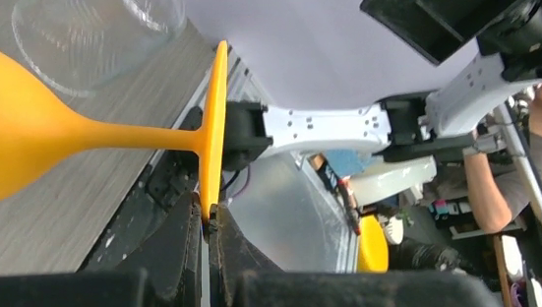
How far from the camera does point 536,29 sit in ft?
1.262

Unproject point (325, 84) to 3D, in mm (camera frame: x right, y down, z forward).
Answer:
(105, -140, 876)

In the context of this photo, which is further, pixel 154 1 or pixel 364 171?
pixel 364 171

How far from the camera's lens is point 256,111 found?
0.574m

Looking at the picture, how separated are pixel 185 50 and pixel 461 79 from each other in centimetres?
43.4

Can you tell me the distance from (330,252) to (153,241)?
898 millimetres

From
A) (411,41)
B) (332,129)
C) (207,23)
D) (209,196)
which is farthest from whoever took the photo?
(207,23)

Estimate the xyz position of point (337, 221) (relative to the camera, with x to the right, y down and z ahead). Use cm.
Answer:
(15.4, 16.2, 103.3)

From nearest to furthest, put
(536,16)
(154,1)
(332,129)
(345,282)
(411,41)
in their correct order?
(345,282) → (154,1) → (411,41) → (536,16) → (332,129)

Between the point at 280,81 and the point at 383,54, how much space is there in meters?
0.205

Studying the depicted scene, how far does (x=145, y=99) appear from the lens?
0.617 m

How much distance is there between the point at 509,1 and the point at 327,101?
60.9 cm

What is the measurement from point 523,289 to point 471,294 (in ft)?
9.891

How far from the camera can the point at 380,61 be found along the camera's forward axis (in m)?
0.821

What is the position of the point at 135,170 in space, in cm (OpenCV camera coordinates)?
(-18.6, 2.4, 56.2)

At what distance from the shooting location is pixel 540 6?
1.210 ft

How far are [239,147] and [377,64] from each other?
397 millimetres

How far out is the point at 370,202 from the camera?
44.14 inches

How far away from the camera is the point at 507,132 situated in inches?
37.01

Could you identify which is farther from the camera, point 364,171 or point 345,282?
point 364,171

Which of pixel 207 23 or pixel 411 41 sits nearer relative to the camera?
pixel 411 41

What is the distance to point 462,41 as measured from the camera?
316mm

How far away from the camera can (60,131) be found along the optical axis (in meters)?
0.147
